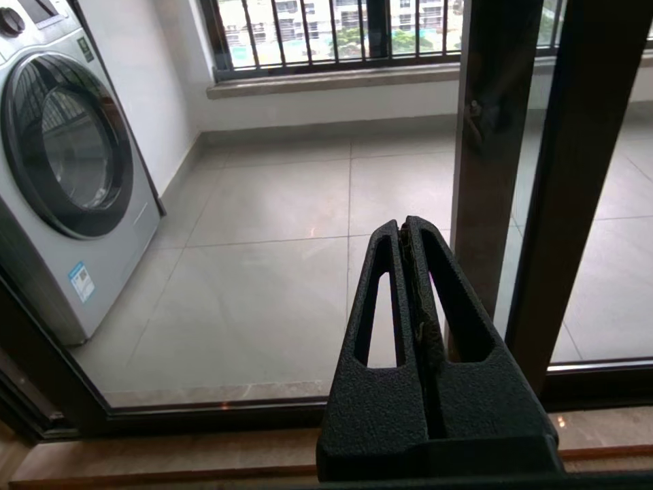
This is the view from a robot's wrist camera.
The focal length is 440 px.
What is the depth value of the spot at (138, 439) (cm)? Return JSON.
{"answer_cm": 102}
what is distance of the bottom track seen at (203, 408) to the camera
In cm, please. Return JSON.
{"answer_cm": 99}
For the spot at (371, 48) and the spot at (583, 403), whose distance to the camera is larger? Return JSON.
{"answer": "spot at (371, 48)"}
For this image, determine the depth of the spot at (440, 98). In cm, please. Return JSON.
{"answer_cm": 194}
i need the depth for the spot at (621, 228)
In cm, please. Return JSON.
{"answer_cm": 135}
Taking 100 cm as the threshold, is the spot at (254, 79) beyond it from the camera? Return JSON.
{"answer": true}
